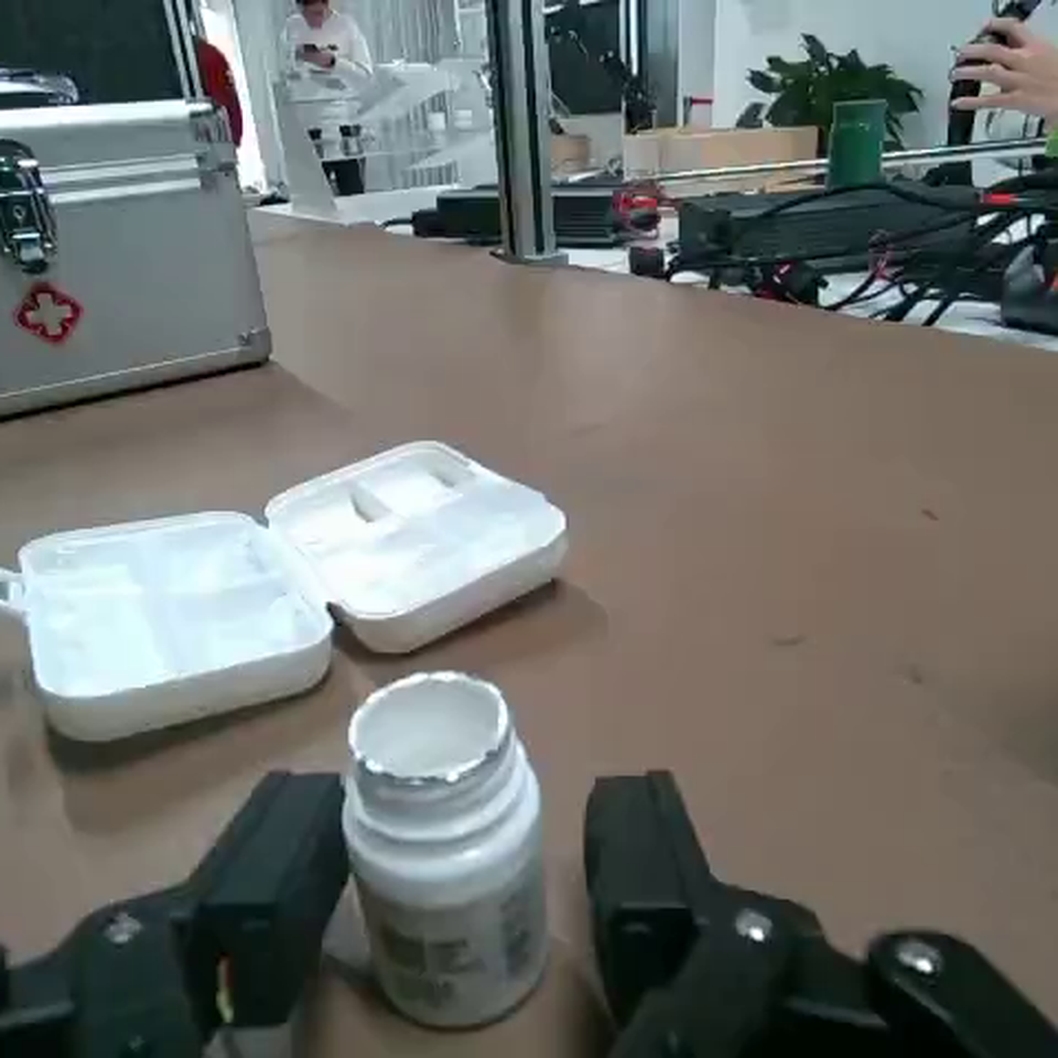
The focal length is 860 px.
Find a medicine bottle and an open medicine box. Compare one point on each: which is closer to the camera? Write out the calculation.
Medicine bottle: at (441, 891), depth ≈ 12.9 cm
Open medicine box: at (274, 585), depth ≈ 26.4 cm
Depths: 12.9 < 26.4
Answer: medicine bottle
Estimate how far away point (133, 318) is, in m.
0.501
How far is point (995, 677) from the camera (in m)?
0.222
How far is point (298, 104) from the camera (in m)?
1.438
